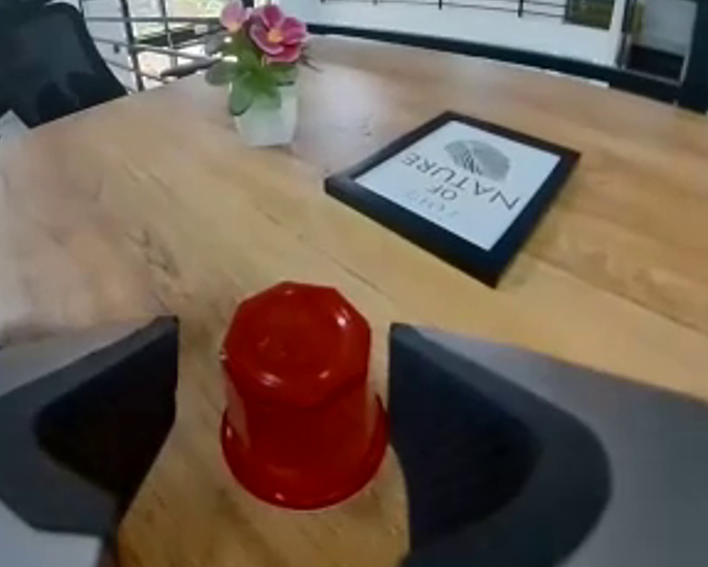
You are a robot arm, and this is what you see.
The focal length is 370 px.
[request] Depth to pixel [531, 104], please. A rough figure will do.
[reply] 44 cm
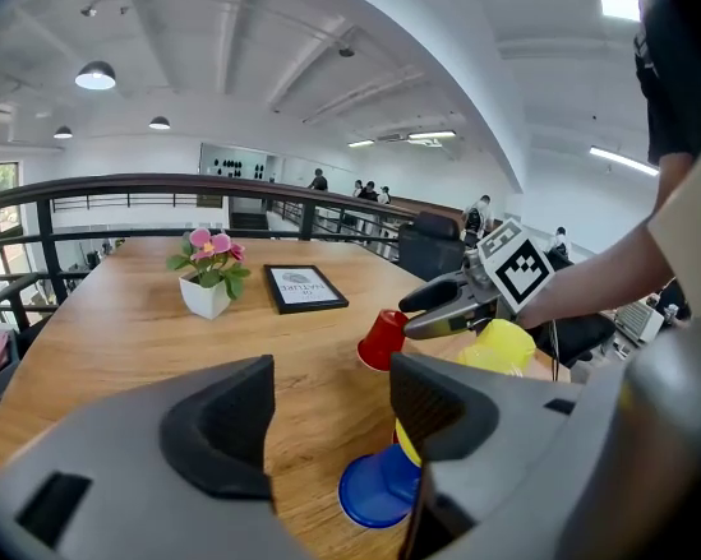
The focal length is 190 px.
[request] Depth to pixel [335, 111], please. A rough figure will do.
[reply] 374 cm
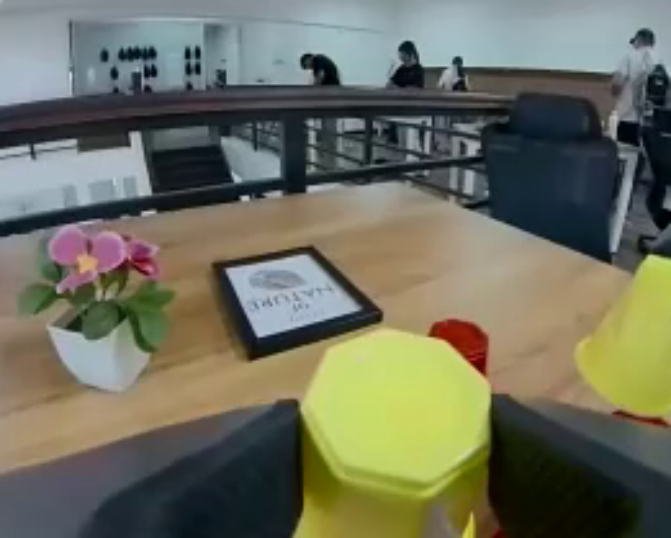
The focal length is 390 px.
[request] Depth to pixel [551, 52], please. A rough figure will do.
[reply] 388 cm
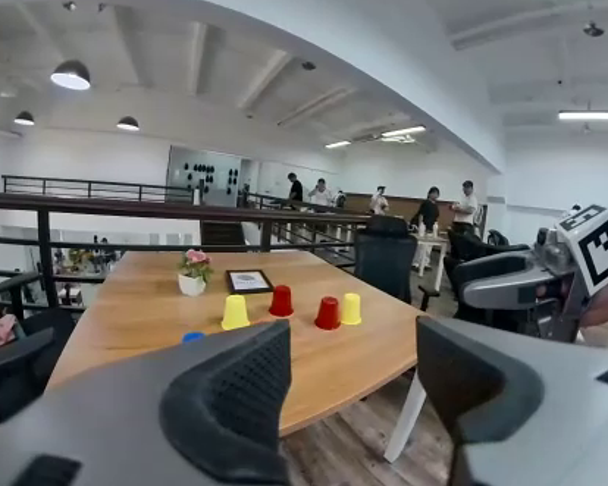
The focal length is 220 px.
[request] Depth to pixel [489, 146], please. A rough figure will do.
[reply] 269 cm
